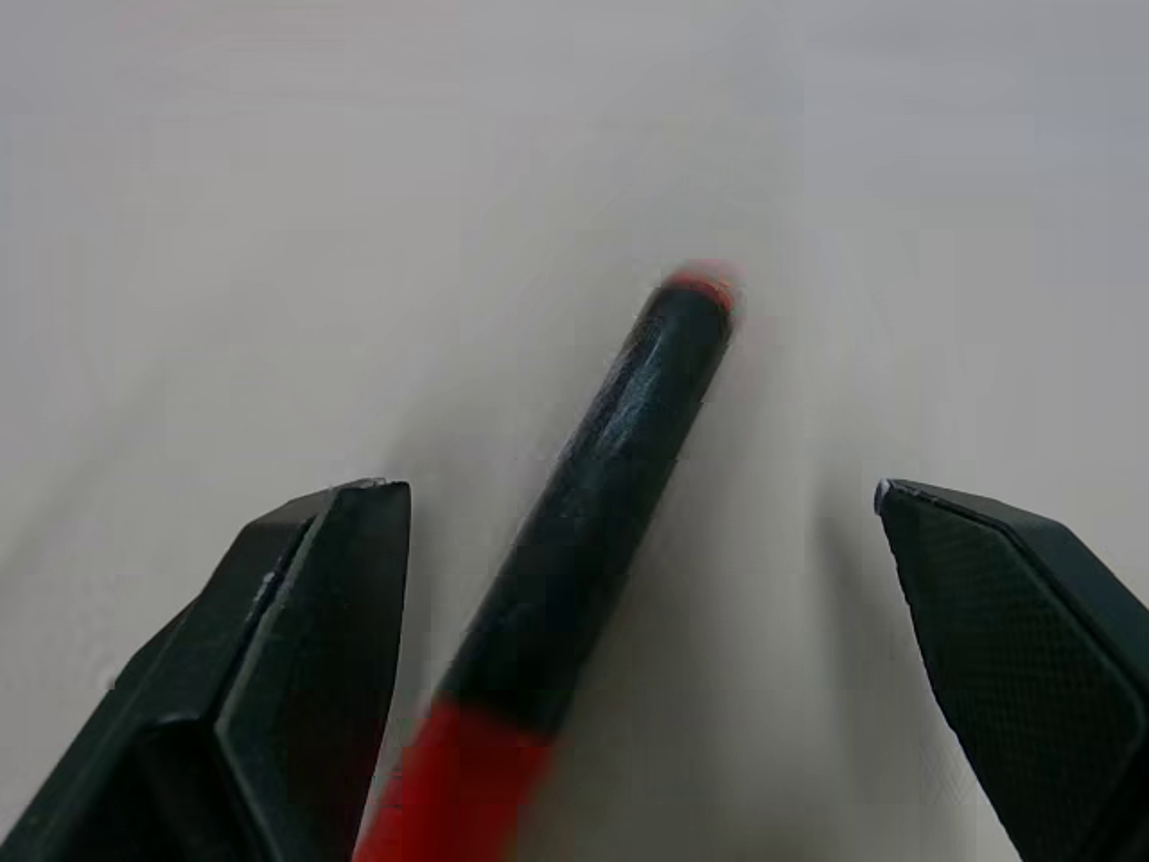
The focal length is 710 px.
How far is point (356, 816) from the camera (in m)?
0.070
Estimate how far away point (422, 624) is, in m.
0.105
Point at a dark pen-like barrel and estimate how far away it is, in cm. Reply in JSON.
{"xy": [476, 758], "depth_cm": 8.5}
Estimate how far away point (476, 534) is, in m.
0.112
